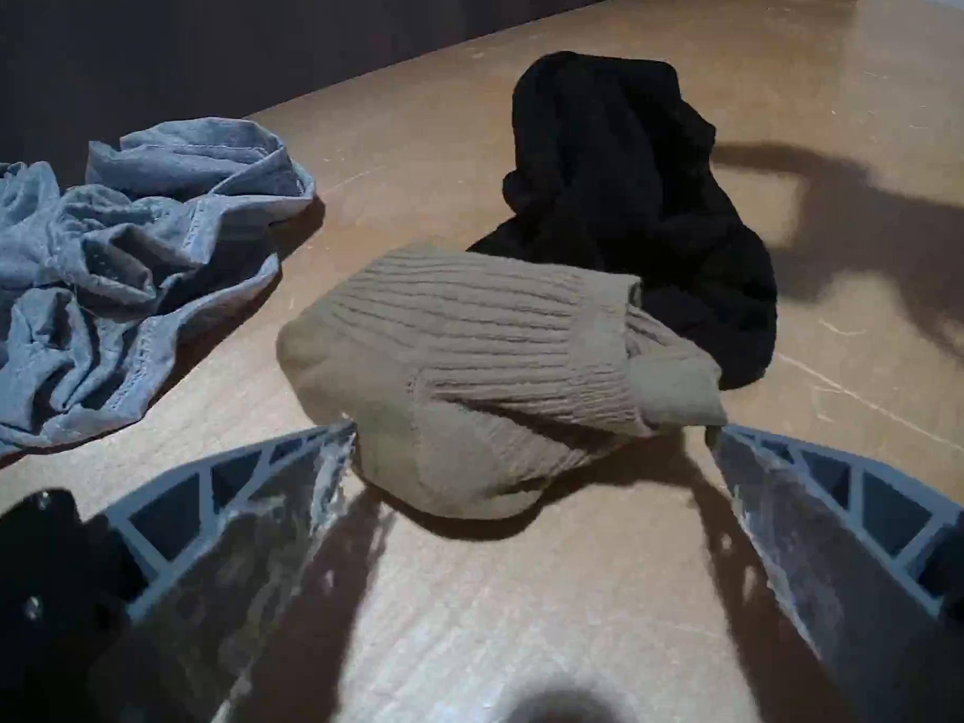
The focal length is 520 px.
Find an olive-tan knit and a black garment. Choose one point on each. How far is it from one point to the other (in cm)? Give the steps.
Olive-tan knit: pixel (488, 371), depth ≈ 11.3 cm
Black garment: pixel (635, 202), depth ≈ 15.7 cm
Difference in the image plane ≈ 6.0 cm
Depth difference = 15.7 - 11.3 = 4.4 cm
Total distance = sqrt(difference in the image plane^2 + depth difference^2) = sqrt(6.0^2 + 4.4^2) = 7.4 cm
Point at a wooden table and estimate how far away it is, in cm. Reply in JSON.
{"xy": [900, 115], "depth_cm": 33.5}
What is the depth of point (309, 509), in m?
0.09
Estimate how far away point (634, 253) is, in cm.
16.3
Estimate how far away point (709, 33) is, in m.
0.49
